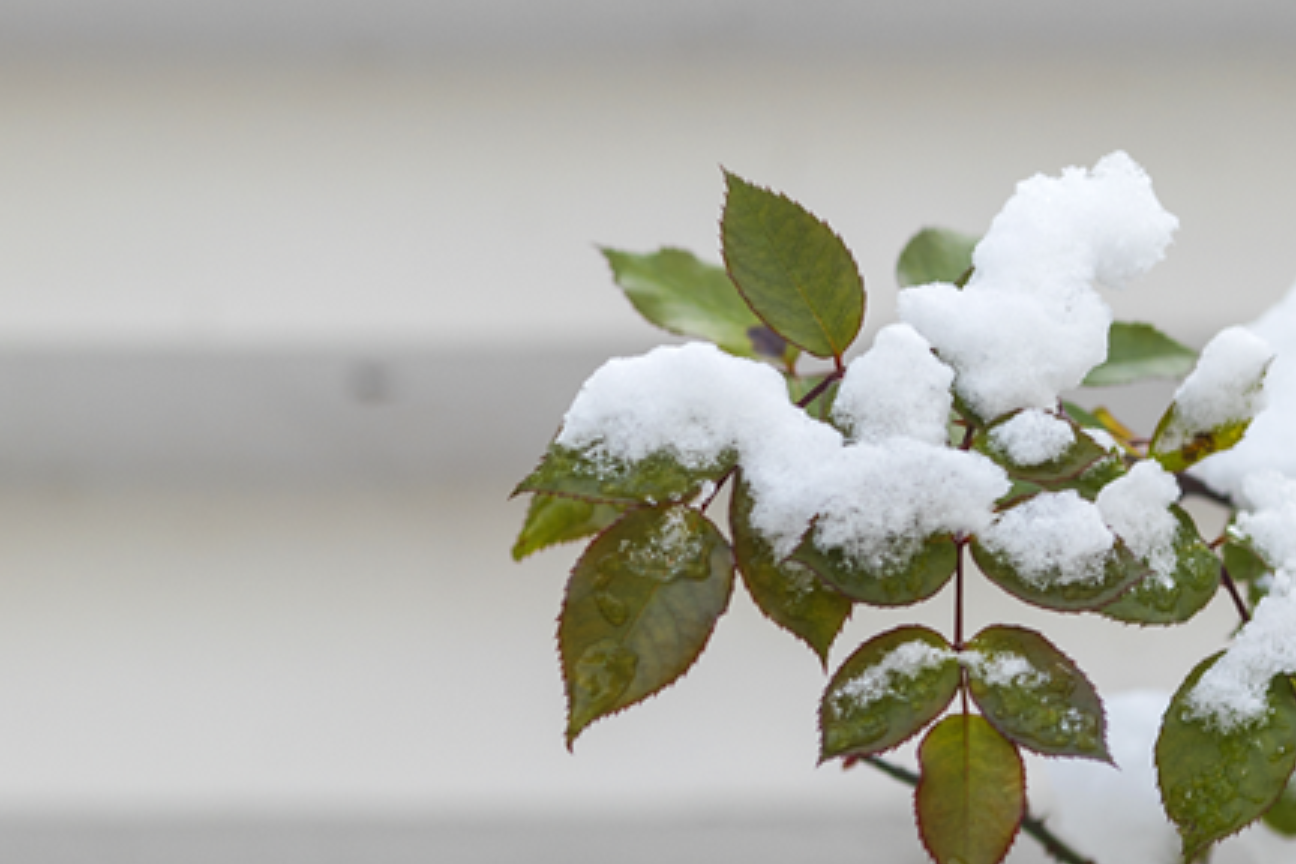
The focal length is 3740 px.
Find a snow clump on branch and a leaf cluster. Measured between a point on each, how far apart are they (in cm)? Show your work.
Snow clump on branch: pixel (898, 379), depth ≈ 50.5 cm
Leaf cluster: pixel (820, 580), depth ≈ 50.4 cm
Gap across the image ≈ 2.9 cm
Depth gap = 50.5 − 50.4 = 0.1 cm
Straight-line distance = √(gap across the image² + depth gap²) = √(2.9² + 0.1²) = 2.9 cm
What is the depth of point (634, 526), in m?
0.504
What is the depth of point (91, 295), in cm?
83.8
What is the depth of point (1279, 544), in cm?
51.0
